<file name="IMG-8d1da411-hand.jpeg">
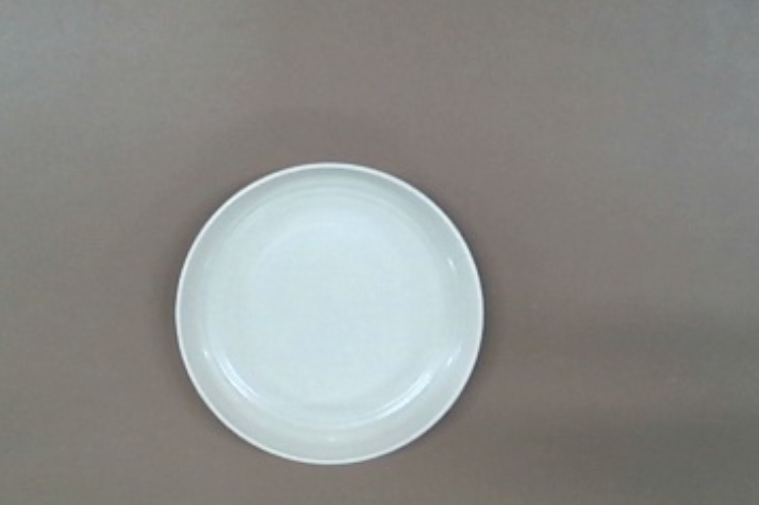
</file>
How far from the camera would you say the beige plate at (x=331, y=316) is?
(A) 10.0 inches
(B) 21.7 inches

B

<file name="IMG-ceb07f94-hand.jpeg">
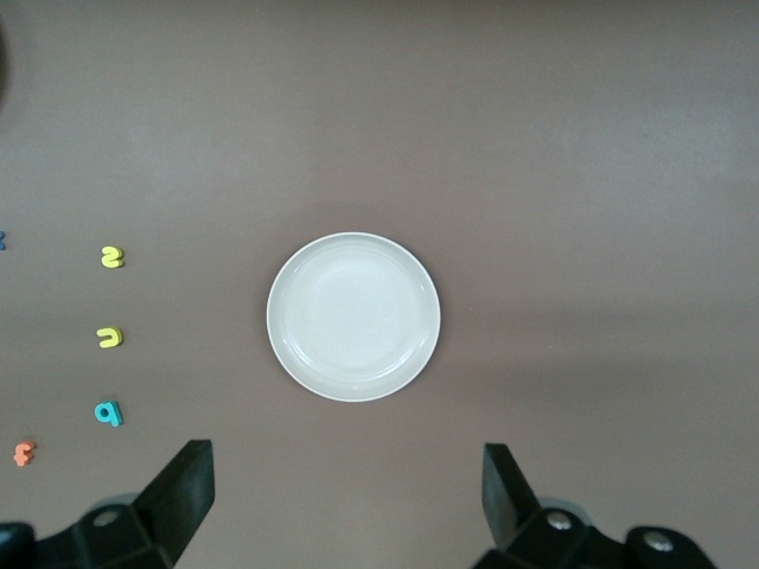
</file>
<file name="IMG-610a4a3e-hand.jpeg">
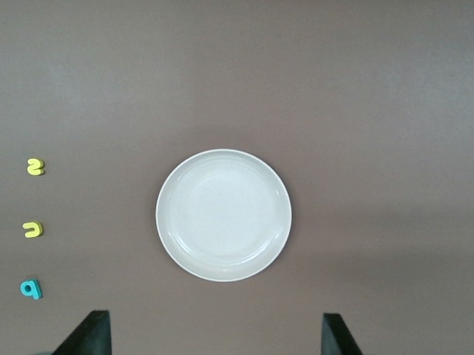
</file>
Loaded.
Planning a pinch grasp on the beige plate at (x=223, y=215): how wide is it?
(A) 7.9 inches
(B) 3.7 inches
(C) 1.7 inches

A

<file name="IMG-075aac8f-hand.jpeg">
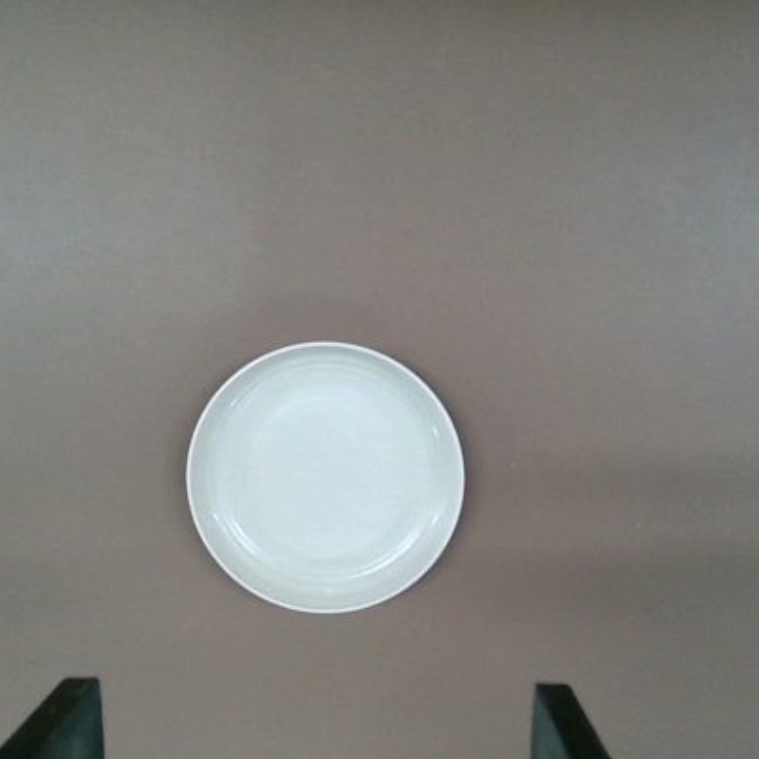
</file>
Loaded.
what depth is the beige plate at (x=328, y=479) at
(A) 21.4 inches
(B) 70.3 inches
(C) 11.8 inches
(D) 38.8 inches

A

